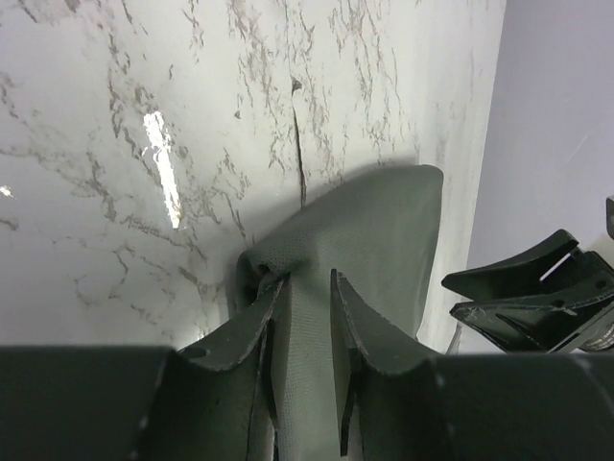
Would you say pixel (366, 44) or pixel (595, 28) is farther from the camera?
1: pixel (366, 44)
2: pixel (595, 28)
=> 2
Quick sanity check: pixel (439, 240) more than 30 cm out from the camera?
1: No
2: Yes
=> 2
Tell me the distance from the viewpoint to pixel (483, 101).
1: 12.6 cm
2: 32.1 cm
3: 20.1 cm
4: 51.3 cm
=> 4
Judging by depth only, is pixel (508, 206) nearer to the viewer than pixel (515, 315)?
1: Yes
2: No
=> 2
